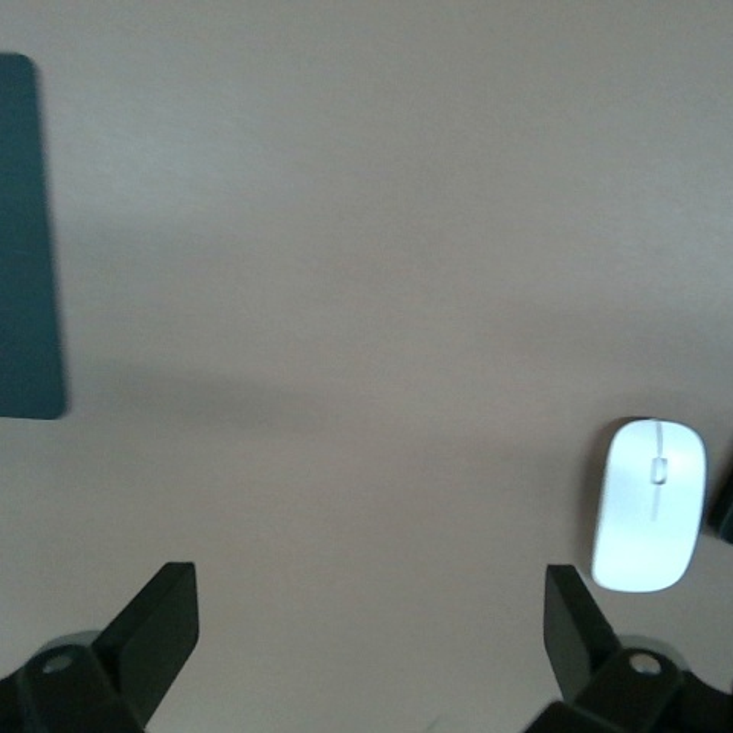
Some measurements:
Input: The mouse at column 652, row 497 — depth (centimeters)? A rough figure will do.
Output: 34 centimeters.
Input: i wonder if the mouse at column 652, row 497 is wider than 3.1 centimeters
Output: Yep
